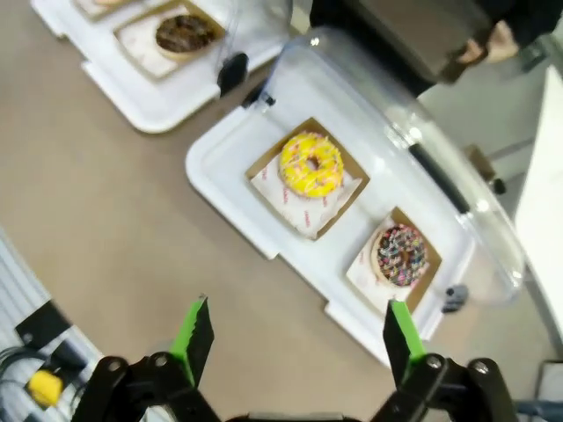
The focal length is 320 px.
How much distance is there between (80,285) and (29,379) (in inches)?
11.41

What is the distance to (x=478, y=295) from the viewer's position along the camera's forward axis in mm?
546

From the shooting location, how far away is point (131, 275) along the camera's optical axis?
1.223 feet

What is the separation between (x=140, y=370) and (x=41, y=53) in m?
0.56

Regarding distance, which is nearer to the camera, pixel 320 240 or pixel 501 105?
pixel 320 240

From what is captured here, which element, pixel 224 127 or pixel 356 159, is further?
pixel 356 159

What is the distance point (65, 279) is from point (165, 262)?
0.464ft

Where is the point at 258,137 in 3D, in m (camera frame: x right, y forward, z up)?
(-0.034, 0.445, 0.116)

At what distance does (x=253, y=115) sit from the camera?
1.449 ft

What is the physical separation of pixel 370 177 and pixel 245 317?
28.9cm

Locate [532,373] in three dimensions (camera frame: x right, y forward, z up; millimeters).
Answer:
(1864, 1635, -1148)

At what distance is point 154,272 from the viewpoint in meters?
0.38

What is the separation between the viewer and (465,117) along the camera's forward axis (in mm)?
1951

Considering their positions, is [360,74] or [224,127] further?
[224,127]

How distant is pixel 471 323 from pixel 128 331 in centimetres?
59.4

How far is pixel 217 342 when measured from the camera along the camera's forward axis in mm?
391

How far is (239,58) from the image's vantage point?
15.29 inches

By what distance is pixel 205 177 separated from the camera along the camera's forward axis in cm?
39.9

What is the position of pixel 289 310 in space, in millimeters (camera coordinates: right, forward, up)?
(11, 427, -126)

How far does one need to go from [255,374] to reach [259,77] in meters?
0.44

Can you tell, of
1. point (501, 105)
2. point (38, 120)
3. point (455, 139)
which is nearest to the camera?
point (38, 120)

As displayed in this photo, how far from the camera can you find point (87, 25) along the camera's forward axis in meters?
0.40

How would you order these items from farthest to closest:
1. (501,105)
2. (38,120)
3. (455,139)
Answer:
(501,105) > (455,139) > (38,120)
